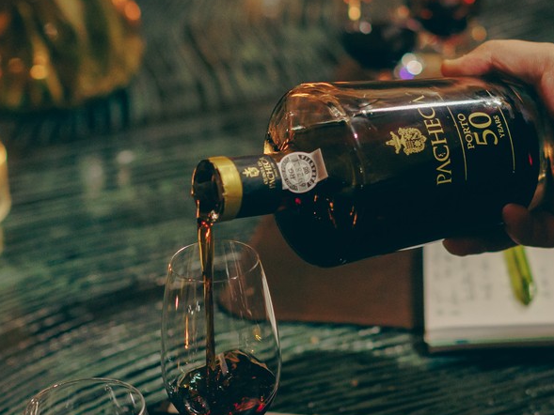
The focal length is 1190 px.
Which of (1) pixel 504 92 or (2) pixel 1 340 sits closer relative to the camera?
(1) pixel 504 92

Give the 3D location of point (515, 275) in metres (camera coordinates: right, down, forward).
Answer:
(0.23, 0.07, 1.16)

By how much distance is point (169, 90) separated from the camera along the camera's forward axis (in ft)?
5.17

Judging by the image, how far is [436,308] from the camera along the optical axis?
1.15 meters

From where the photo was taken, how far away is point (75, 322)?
1.19 meters

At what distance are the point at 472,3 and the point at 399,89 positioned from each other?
1.79 feet

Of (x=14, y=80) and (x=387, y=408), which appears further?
(x=14, y=80)

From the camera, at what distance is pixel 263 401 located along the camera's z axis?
0.91 metres

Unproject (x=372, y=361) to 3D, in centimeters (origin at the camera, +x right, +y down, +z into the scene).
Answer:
(9, 14, 111)

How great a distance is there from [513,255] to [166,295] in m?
0.41

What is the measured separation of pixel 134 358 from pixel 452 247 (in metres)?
0.32

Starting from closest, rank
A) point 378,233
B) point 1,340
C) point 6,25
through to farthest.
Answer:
point 378,233 < point 1,340 < point 6,25

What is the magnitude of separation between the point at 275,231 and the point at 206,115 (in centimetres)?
28

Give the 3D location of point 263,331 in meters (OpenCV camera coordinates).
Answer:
(-0.01, 0.09, 0.91)

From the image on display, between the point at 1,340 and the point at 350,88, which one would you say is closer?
the point at 350,88

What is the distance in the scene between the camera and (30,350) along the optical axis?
3.80 feet

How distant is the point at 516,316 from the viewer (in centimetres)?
112

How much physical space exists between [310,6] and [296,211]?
0.85 m

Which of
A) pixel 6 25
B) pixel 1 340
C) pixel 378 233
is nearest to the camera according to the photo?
pixel 378 233

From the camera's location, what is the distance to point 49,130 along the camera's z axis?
152 cm

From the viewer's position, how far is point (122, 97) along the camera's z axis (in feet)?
5.13

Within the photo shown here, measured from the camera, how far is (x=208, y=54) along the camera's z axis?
1654mm

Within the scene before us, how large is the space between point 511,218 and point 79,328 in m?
0.44
